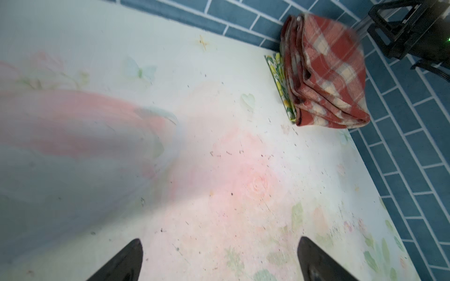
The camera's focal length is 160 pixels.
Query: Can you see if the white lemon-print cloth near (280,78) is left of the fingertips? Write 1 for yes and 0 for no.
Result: 0
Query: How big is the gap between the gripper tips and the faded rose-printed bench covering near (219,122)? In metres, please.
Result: Distance is 0.186 metres.
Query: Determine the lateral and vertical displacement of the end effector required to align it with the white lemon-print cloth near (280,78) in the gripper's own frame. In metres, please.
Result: It's 0.156 metres right and 0.065 metres up in the gripper's frame.
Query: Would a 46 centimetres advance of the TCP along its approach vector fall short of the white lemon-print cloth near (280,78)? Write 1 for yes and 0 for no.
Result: 0
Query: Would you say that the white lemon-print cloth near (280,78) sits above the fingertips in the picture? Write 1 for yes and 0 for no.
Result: 1.
